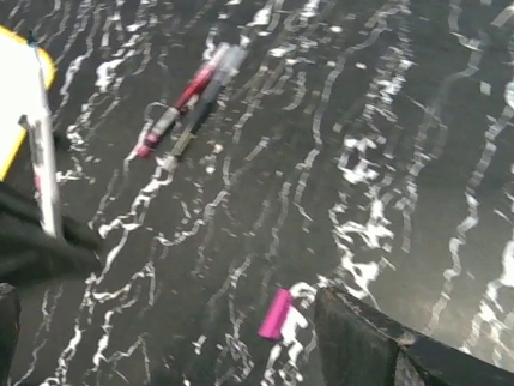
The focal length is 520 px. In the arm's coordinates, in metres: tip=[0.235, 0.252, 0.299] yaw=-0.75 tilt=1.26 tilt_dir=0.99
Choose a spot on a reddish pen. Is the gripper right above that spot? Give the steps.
Reddish pen: at (204, 74)
Where the gripper would land: (356, 373)
Gap right in the picture ≈ -0.114 m
Gap up in the picture ≈ 0.297 m
Picture right, in the arm's axes = (cos(yaw), sin(yaw)) = (cos(-0.75), sin(-0.75)) = (0.732, -0.682)
Picture up, in the arm's axes = (-sin(yaw), cos(yaw)) = (0.682, 0.732)
Move = gap right · picture right + gap up · picture up = -0.114 · (0.732, -0.682) + 0.297 · (0.682, 0.732) = (0.119, 0.295) m
Goal = tip + move = (0.235, 0.252) + (0.119, 0.295) = (0.354, 0.547) m
Length of the move = √(0.119² + 0.295²) = 0.318 m
Lined up (within 0.02 m)? 0.318 ≥ 0.02, so no
